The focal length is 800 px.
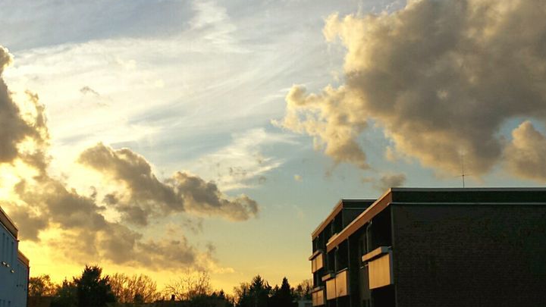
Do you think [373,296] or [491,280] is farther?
[373,296]

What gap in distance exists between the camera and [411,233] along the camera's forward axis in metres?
32.1

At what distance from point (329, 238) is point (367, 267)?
17130mm

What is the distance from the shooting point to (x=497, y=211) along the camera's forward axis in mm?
32590

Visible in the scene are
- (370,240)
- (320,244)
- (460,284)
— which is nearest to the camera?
(460,284)

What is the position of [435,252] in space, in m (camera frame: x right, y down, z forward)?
(6.26, 3.80, 32.07)

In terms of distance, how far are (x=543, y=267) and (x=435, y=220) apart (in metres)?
4.48

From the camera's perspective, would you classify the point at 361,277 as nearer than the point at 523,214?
No

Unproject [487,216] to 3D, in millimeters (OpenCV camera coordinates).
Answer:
(8357, 2440, 32534)

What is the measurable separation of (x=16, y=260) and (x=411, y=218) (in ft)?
90.7

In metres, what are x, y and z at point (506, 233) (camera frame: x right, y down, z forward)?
(9.09, 3.08, 32.49)

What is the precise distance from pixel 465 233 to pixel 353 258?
13.3 metres

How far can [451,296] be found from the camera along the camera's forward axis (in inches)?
1256

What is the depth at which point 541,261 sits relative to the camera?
32.4m

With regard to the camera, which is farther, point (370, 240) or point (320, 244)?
point (320, 244)

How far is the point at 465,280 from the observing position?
105ft

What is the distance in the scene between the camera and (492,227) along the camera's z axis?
32479mm

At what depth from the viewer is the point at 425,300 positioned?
1250 inches

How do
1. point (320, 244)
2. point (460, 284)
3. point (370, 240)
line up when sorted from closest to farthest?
point (460, 284)
point (370, 240)
point (320, 244)

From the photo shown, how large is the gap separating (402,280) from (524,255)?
4891 millimetres

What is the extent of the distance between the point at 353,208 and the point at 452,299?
20.0 metres

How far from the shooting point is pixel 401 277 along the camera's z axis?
3187 centimetres

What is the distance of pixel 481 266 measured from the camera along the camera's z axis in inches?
1268
